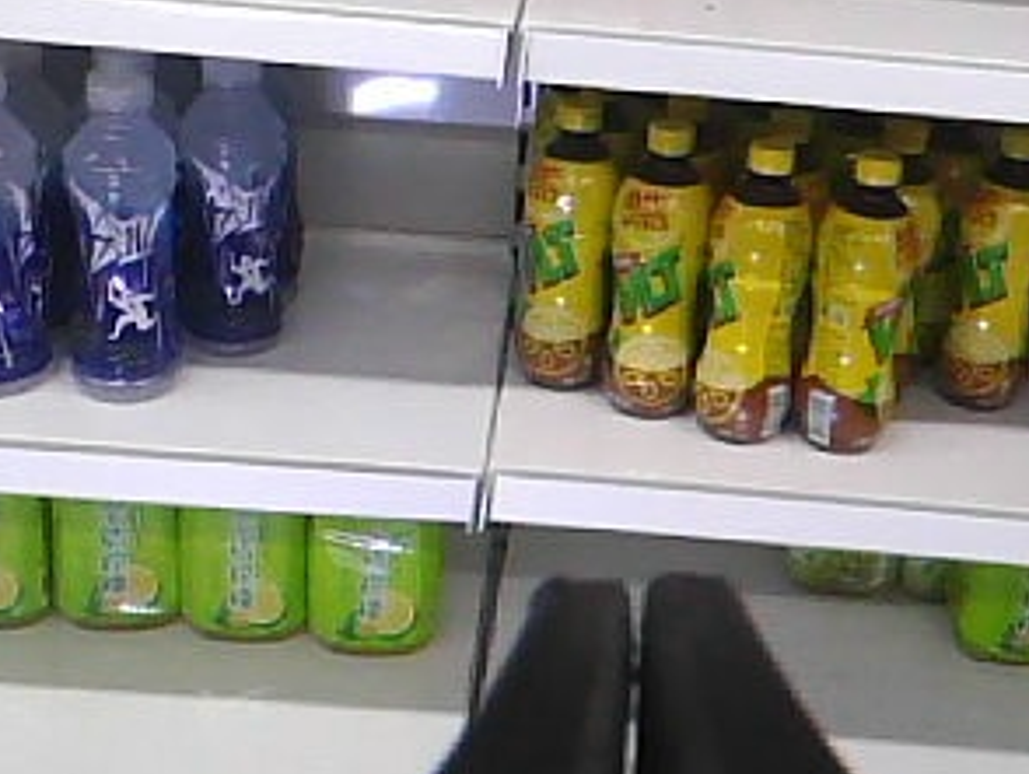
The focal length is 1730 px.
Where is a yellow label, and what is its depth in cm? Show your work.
Location: (862, 253)
Opposite edges: (849, 397), (868, 219)
Span in pixels = √((868 - 849)² + (397 - 219)²) = 179 px
Physical span ≈ 12.1 cm
Distance = focal length × physical span / span in pixels = 1730 × 12.1 / 179 = 116.9 cm
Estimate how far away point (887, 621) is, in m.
1.410
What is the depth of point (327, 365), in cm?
121.3
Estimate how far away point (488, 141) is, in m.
1.386
